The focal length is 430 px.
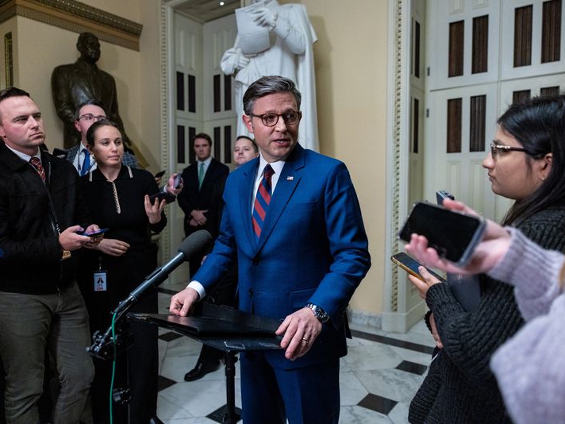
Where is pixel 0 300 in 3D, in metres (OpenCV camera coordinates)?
(-1.20, 0.38, 1.81)

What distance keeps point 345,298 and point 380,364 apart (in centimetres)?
216

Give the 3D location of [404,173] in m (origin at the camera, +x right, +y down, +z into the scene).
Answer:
(1.06, -0.34, 3.81)

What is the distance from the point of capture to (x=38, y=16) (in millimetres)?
4691

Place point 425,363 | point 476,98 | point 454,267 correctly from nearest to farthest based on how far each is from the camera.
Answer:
point 454,267 < point 425,363 < point 476,98

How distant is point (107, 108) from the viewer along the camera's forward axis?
16.6 ft

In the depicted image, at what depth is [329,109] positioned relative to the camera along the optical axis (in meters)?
4.17

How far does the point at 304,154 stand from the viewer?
1507mm

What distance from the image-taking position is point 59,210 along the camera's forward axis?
1976mm

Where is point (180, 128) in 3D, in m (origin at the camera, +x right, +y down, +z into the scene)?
(-1.33, -1.09, 5.61)

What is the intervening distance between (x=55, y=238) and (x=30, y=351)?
19.9 inches

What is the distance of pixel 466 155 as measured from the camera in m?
3.94

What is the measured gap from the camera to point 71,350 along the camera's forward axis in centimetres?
198

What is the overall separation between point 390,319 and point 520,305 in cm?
341

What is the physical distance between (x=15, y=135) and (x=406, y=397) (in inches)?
102

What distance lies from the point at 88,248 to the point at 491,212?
10.7 ft

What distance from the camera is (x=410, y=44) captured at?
12.2ft

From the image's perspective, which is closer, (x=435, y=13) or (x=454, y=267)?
(x=454, y=267)

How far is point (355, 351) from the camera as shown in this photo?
345cm

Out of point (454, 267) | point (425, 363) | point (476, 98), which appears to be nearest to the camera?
point (454, 267)

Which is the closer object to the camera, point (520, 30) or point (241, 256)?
point (241, 256)

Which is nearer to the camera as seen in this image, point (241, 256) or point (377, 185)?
point (241, 256)

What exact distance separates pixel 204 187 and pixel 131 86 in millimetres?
2295
